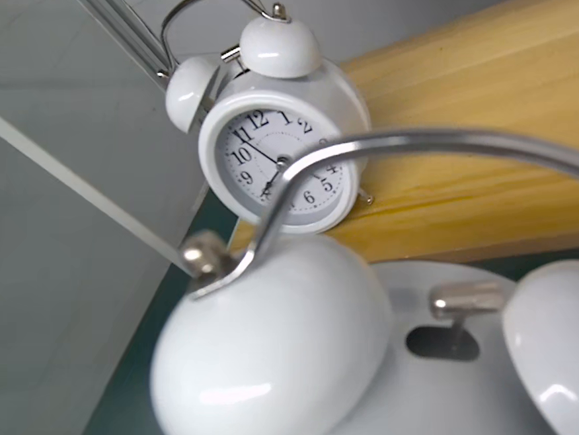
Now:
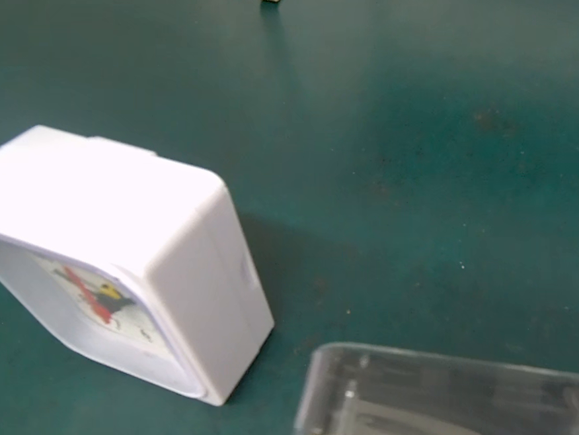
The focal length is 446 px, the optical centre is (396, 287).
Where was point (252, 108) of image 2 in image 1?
out of view
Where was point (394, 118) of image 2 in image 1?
out of view
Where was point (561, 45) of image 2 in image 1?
hidden
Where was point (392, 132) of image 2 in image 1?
out of view
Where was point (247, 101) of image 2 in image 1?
out of view
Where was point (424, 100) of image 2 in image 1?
out of view
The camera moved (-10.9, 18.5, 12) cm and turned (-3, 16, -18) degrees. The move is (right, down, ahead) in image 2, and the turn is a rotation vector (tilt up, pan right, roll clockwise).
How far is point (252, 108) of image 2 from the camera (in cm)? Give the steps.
Same point in image 1: out of view, so can't triangulate
Estimated depth ≈ 21.8 cm
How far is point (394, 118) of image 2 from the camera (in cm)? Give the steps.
Same point in image 1: out of view, so can't triangulate
Estimated depth ≈ 21.3 cm
